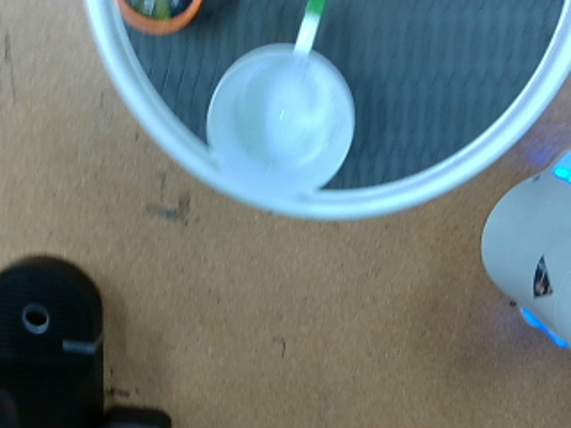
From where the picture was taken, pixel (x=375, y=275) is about 22.6 in away.
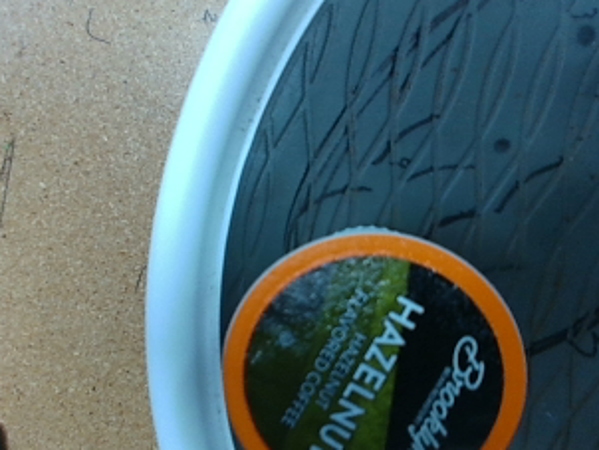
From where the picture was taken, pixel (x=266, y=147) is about 5.6 in away.
